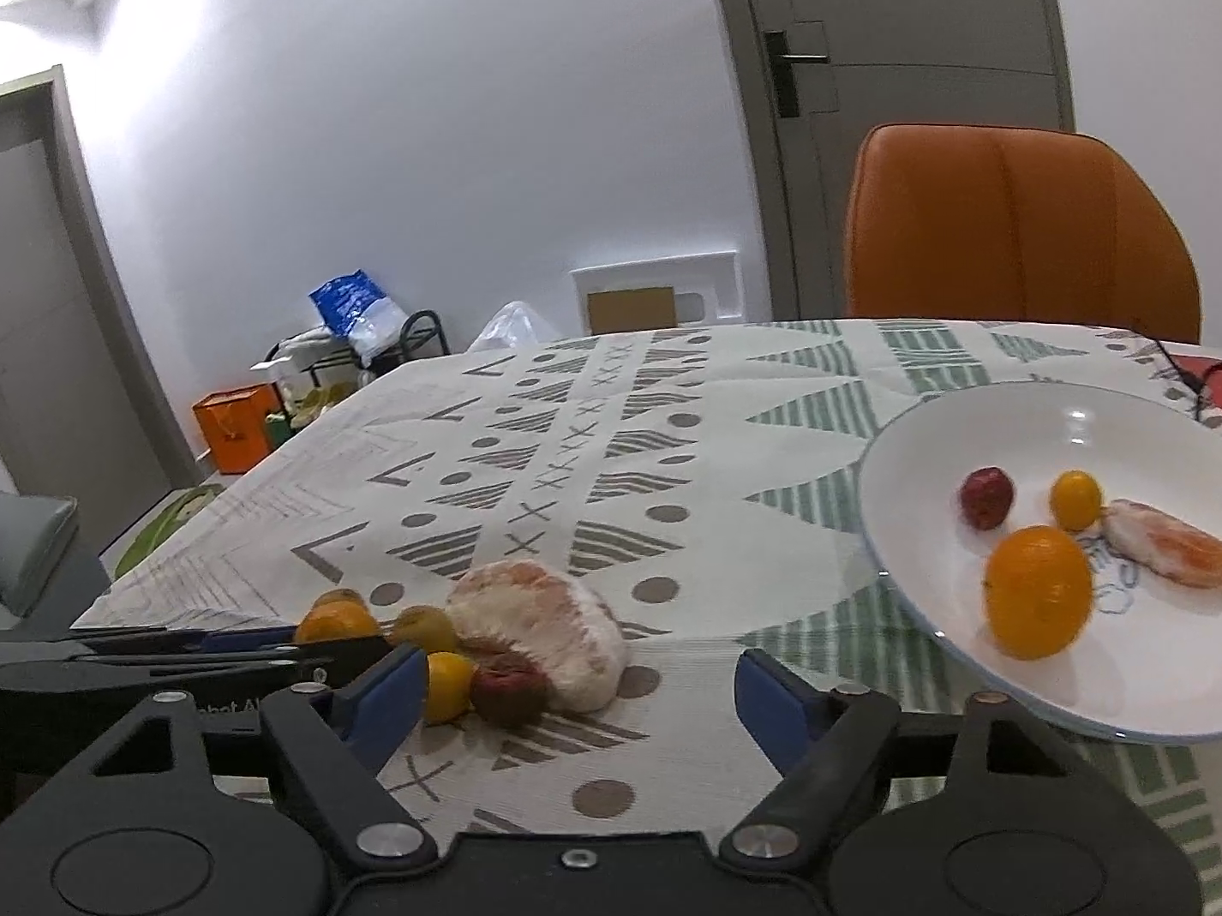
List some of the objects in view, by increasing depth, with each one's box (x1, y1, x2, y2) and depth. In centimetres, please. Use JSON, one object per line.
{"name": "orange fruit", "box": [983, 525, 1093, 660], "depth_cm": 15.4}
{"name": "orange fruit", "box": [1049, 470, 1103, 532], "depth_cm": 19.9}
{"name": "dark red fruit", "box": [470, 652, 548, 728], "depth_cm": 20.4}
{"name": "small yellow fruit", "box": [422, 652, 476, 725], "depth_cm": 21.3}
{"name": "dark red fruit", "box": [958, 467, 1015, 530], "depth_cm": 21.7}
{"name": "orange fruit", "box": [293, 600, 380, 644], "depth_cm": 22.1}
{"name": "small yellow fruit", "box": [387, 606, 458, 654], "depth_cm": 23.3}
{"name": "brown leather chair", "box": [845, 124, 1201, 342], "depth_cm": 56.9}
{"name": "white plastic bag", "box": [467, 301, 562, 353], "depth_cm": 166.1}
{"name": "blue plastic bag", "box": [309, 270, 407, 362], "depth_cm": 181.0}
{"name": "orange box", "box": [193, 384, 280, 474], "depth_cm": 225.2}

